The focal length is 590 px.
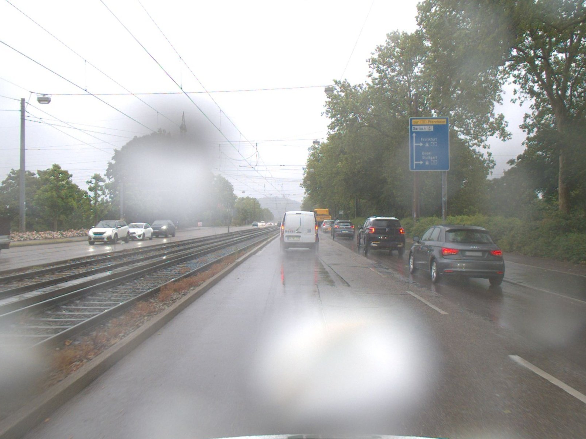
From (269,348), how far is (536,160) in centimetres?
2285

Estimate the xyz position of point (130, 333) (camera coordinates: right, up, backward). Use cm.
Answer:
(-226, -152, -828)

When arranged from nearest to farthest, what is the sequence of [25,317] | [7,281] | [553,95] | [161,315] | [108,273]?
[161,315], [25,317], [7,281], [108,273], [553,95]

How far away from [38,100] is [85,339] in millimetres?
27241

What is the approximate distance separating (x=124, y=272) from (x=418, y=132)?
2623 cm

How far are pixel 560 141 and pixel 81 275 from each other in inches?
755

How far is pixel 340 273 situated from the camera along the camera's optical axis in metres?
16.5

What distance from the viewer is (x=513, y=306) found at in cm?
1335

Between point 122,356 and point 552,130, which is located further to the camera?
point 552,130

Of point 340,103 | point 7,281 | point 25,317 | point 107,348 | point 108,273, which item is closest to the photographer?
point 107,348

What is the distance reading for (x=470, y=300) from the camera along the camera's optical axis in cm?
1346

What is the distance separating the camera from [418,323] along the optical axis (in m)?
8.73

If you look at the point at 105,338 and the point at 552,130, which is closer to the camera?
the point at 105,338

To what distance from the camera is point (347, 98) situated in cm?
5048

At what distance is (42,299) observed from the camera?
473 inches

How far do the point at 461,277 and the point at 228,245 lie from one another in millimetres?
23997

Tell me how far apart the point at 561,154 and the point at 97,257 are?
19760mm

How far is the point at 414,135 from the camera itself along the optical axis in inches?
1540

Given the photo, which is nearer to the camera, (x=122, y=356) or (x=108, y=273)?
(x=122, y=356)

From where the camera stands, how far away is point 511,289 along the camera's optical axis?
13647mm

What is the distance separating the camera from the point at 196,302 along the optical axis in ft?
34.9

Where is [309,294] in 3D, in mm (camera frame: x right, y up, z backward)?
(713, -3059, -25369)

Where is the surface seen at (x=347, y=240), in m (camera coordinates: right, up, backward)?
(4.14, -1.50, -44.49)
